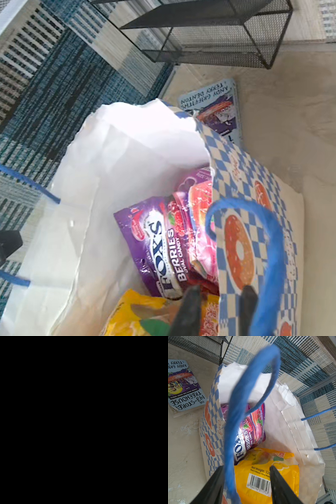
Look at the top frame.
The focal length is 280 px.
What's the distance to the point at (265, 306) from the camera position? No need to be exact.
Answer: 82 millimetres
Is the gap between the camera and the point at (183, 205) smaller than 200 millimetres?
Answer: no
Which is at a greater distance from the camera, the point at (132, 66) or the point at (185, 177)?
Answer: the point at (132, 66)
